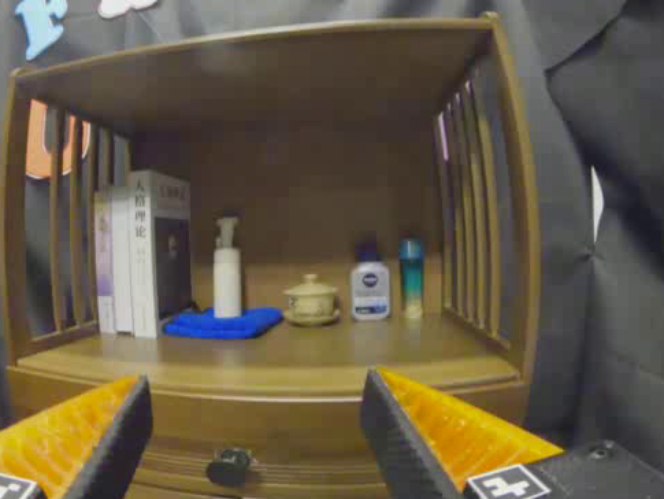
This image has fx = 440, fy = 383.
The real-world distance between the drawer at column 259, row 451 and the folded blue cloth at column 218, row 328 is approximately 0.260 m.
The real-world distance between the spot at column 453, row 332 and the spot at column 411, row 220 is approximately 0.237 m.
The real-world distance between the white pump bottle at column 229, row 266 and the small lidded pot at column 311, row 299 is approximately 0.145 m.
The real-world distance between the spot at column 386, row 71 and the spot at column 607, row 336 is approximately 0.795 m.
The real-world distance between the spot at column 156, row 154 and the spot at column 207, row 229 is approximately 0.184 m.
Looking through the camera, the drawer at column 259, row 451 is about 0.371 m away.
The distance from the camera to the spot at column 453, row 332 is 0.563 m.
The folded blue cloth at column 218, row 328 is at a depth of 0.595 m.
